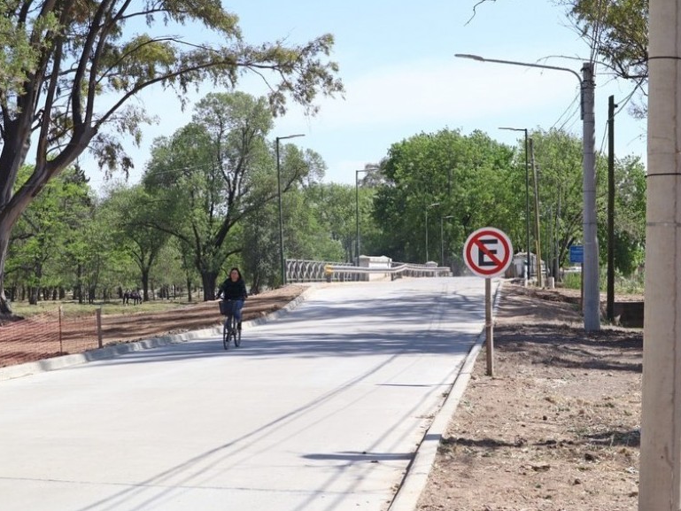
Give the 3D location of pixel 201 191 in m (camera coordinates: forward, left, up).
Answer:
(73.10, 10.28, 4.71)

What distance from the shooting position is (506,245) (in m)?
14.9

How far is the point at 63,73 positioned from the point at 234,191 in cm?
4150

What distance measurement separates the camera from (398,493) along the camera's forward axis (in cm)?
717

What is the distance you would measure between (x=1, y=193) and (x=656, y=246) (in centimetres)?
2876

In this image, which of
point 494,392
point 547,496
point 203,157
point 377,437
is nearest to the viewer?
point 547,496

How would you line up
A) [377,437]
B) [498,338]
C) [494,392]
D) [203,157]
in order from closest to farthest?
[377,437] < [494,392] < [498,338] < [203,157]

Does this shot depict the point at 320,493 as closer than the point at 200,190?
Yes

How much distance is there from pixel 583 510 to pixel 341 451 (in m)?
3.07

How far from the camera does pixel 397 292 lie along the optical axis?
44646 mm

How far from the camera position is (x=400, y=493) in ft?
23.4

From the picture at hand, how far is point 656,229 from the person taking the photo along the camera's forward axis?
5.41 m

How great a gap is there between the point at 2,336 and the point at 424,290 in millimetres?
27059

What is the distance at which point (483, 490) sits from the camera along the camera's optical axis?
733cm

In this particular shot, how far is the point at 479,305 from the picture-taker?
3620 centimetres

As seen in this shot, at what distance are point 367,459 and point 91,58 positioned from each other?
26.8 metres

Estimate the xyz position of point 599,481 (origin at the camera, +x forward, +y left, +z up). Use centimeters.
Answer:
(766, -201, -175)

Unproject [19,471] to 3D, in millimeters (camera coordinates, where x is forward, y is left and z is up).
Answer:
(8441, 2742, -1843)

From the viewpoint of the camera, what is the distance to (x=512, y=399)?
491 inches

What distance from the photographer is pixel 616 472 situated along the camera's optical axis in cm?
801

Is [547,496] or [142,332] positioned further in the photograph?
[142,332]

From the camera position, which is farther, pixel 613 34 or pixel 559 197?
pixel 559 197

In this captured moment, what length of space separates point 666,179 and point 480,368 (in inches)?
437
